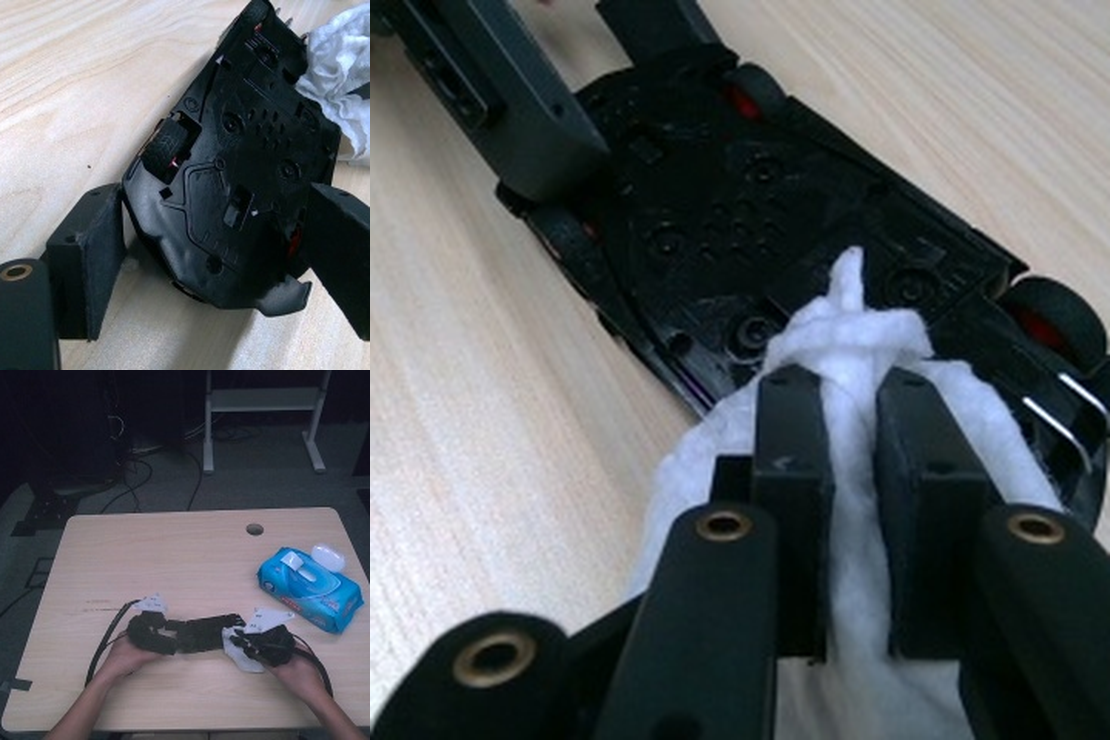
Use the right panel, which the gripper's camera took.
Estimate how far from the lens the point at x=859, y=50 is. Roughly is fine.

That's 23 cm.

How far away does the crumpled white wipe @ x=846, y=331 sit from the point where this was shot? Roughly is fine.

The crumpled white wipe @ x=846, y=331 sits about 10 cm away.

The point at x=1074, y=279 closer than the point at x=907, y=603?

No.

